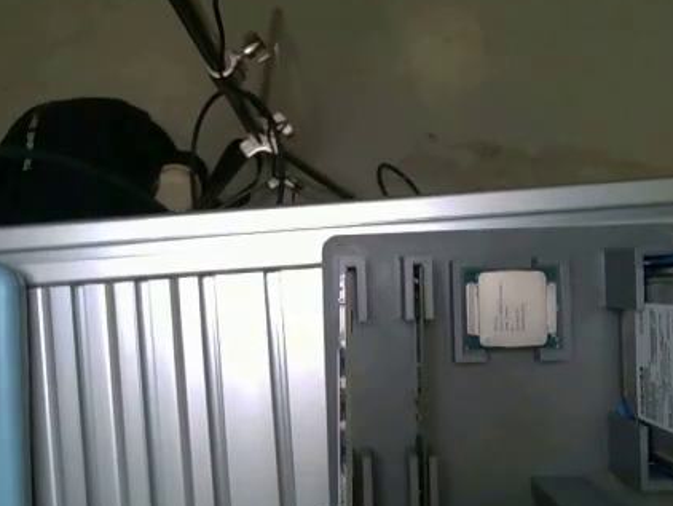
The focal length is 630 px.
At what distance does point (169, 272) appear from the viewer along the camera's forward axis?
373mm

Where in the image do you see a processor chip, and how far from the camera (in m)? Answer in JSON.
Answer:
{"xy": [506, 305], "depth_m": 0.352}

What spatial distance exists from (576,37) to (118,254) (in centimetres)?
114.9

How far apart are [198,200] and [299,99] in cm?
30.5

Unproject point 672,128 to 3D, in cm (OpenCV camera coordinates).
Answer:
(64.0, -23.6, 124.7)

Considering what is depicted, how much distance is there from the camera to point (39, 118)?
105.6cm

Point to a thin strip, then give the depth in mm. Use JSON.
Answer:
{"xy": [418, 383], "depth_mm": 359}

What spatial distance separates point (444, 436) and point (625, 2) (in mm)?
1194

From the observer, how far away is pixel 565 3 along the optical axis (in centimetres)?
127.1

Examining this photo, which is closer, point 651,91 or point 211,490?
point 211,490

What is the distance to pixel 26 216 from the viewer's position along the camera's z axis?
0.972 m

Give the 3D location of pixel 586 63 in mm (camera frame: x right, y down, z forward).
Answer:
(480, -365, 1260)

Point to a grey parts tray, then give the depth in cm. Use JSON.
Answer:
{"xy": [509, 447], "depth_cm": 36.1}

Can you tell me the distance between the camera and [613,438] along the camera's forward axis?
0.357m

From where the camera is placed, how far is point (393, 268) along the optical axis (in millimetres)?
363

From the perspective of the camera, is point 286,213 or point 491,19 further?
point 491,19

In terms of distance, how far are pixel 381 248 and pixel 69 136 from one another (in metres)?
0.892

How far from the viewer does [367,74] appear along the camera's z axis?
125.2cm

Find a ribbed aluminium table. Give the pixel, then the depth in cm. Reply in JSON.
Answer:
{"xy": [190, 415], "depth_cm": 36.8}

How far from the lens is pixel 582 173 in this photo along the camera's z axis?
124.0 cm

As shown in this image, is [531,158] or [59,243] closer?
[59,243]
